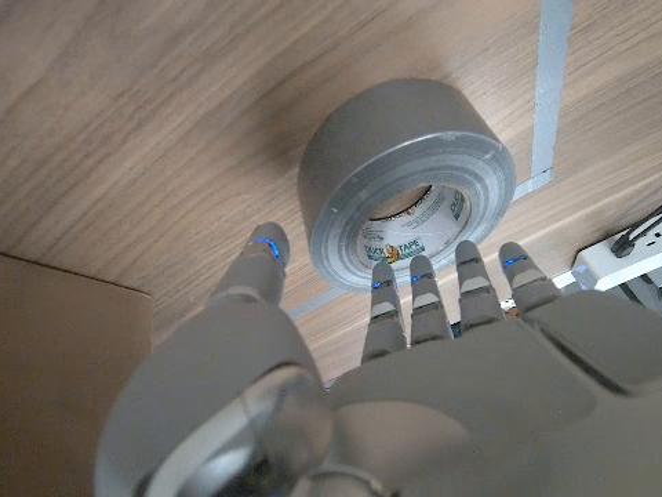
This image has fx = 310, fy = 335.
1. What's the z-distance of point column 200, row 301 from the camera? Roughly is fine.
29cm.
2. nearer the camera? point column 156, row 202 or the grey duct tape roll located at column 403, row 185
The grey duct tape roll located at column 403, row 185.
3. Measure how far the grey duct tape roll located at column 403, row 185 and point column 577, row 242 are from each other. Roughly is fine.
37cm.
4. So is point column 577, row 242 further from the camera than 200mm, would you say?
Yep.
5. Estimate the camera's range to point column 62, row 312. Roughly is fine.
21cm.
